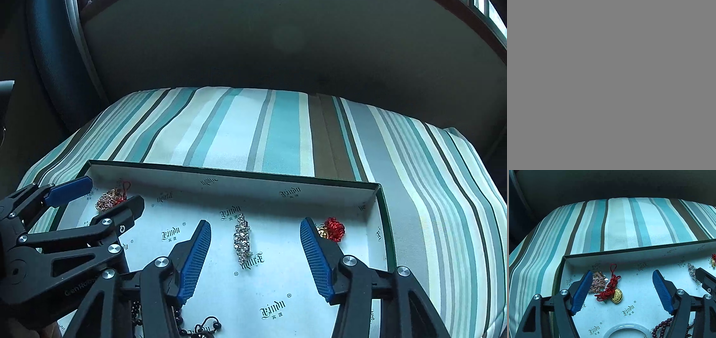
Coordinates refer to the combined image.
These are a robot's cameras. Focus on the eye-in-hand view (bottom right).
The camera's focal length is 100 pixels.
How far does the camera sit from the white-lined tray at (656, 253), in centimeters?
about 14.8 cm
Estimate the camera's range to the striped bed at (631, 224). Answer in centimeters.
about 22.0 cm
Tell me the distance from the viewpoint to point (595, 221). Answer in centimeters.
about 26.3 cm
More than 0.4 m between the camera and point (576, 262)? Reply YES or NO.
NO
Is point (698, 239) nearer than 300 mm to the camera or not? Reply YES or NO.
YES
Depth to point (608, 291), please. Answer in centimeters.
about 13.9 cm
